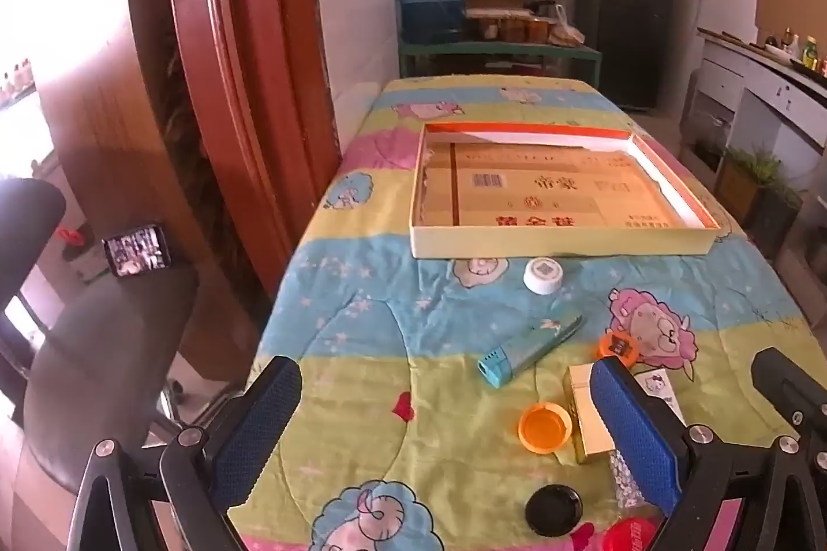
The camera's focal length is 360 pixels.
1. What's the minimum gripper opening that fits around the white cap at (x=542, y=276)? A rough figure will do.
30 millimetres
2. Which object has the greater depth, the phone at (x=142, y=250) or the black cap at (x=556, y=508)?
the phone
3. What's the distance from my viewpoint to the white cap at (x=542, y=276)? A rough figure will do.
265 millimetres
